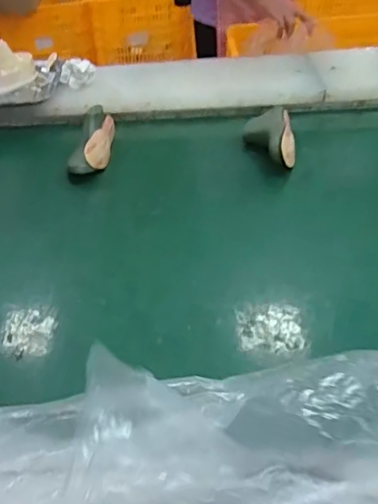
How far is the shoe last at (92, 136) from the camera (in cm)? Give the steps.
Edges: (100, 104), (74, 176)
Actual size ≈ 15.1 cm
Size in pixels = √((100 - 74)² + (176 - 104)²) = 77 px
Focal length ≈ 520 px
Depth = focal length · actual size / size in pixels = 520 · 15.1 / 77 = 102.0 cm
